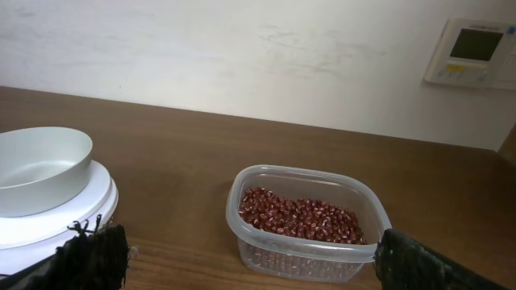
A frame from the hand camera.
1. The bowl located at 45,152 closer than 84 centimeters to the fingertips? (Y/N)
Y
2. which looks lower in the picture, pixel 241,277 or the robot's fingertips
pixel 241,277
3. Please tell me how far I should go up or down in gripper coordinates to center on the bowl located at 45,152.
7.1 centimeters down
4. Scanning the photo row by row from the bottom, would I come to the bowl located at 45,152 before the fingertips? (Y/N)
N
